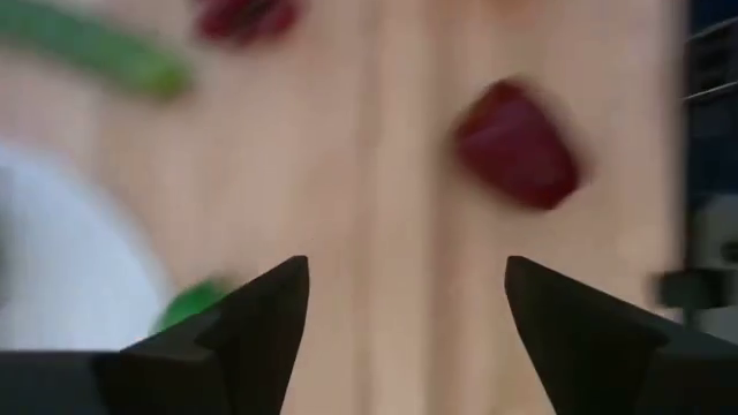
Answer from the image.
> Tell which is farther away: the point at 482,380 or the point at 622,339. Tell me briefly.
The point at 482,380.
> camera to the point at 160,140 distance pls
[cm] Tell me briefly.
About 25.6cm from the camera.
> The point at 546,248: less than 40cm from camera? Answer yes or no.
yes
> From the camera, how far is the point at 495,158 (cm)? Tell me briefly.
Maybe 21.3cm.
> What is the depth value of the point at 322,76 (cm)? Tell me briefly.
Close to 26.2cm.
> Quick one: depth of the point at 408,309 (cm)? Tell me briefly.
Depth: 25.8cm.
> What's the straight distance from the point at 495,158 over to the point at 408,309 (cm)? Answer in a sentence.
The distance is about 11.7cm.
> Distance, the point at 482,380 to the point at 622,339 (cm)? Tell me briefly.
Straight line: 22.1cm.
